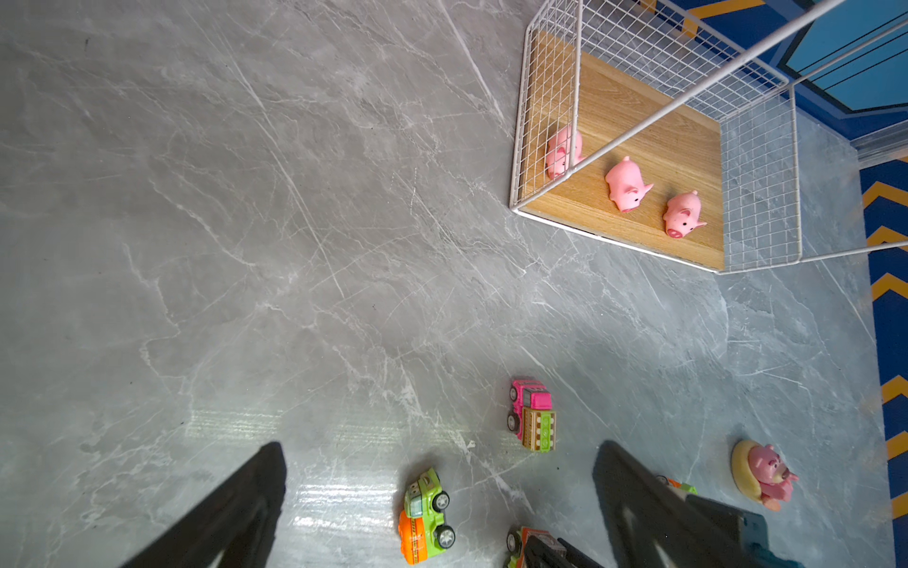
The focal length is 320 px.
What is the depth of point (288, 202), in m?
0.246
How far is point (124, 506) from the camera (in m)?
0.195
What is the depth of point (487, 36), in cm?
32.8
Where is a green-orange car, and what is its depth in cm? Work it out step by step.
Pixel: (427, 537)
Edges: (399, 519), (443, 513)
Size in the image = √((443 - 399)² + (519 - 513)²) = 44 px
Actual size ≈ 3.2 cm
Distance = focal length × actual size / size in the image = 320 × 3.2 / 44 = 23.3 cm
